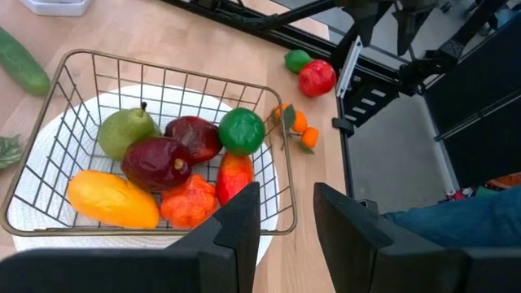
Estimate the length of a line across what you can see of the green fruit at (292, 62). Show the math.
True size ≈ 5.5 cm
Edges: (286, 68), (304, 52)
Apparent size = √((304 − 286)² + (68 − 52)²) = 24 px
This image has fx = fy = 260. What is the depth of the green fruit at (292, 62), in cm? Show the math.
Depth = focal length × true size ÷ apparent size = 260 × 5.5 ÷ 24 = 59.6 cm
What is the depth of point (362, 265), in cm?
6.4
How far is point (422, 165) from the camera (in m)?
2.069
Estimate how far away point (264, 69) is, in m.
0.607
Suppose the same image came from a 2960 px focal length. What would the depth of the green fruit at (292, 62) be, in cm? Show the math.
Depth = focal length × true size ÷ apparent size = 2960 × 5.5 ÷ 24 = 678.3 cm
